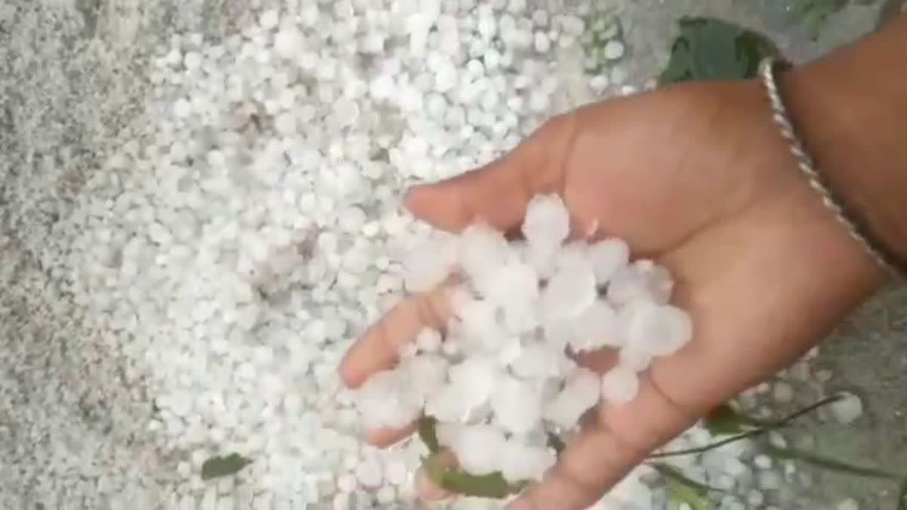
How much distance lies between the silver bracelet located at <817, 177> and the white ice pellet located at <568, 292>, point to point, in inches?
That's roughly 2.7 inches.

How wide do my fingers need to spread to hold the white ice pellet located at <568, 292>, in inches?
About 0.5 inches across.

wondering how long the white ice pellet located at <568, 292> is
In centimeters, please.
My estimate is 1.8 centimeters.

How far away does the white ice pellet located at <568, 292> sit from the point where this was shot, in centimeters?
It's roughly 47.6 centimeters from the lens.

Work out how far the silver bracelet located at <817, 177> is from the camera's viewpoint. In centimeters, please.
Roughly 45.2 centimeters from the viewpoint.

